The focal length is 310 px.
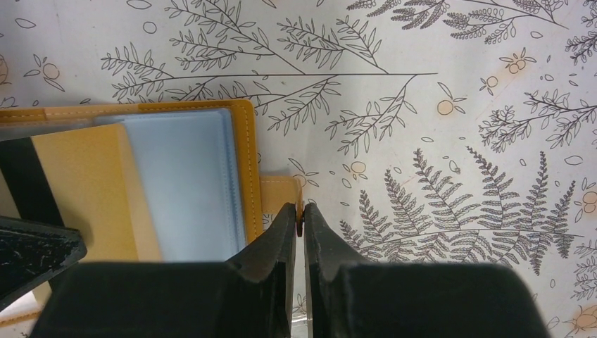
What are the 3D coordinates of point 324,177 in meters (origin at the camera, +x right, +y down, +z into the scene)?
(0.013, 0.003, 0.169)

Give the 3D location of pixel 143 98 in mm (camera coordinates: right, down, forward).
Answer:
(-81, -38, 156)

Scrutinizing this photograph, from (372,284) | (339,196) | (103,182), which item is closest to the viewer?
(372,284)

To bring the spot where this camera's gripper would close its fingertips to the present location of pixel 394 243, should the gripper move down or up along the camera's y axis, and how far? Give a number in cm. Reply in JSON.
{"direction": "down", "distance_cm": 2.4}

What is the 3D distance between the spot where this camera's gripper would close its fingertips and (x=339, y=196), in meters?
0.032

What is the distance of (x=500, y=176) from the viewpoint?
0.173 metres

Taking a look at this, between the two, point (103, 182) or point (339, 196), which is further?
point (339, 196)

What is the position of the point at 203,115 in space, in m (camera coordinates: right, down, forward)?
(-0.048, -0.028, 0.148)

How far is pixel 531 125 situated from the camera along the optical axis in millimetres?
167

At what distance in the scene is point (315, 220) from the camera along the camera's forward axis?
0.114 m

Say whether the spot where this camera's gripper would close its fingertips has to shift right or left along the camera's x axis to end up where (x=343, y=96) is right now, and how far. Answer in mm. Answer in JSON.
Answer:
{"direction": "right", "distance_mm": 23}

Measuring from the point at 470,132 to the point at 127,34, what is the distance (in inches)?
7.31

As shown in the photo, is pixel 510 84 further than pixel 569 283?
No

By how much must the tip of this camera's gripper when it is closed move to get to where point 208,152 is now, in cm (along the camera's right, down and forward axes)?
(-4.6, -2.8, 0.3)

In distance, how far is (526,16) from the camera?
154 millimetres

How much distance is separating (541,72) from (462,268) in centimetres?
18.0

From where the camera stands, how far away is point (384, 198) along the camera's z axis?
0.567 ft

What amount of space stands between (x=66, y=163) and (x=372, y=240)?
160 millimetres

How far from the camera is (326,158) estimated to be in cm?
16.7

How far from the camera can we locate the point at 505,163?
17.1 cm

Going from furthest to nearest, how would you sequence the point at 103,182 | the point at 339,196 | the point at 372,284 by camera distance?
the point at 339,196 → the point at 103,182 → the point at 372,284

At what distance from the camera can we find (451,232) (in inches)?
7.06

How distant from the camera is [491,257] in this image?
0.184 metres

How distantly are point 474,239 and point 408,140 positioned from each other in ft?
0.245

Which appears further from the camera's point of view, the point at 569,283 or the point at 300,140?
the point at 569,283

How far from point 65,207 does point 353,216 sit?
0.473 ft

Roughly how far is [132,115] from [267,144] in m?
0.067
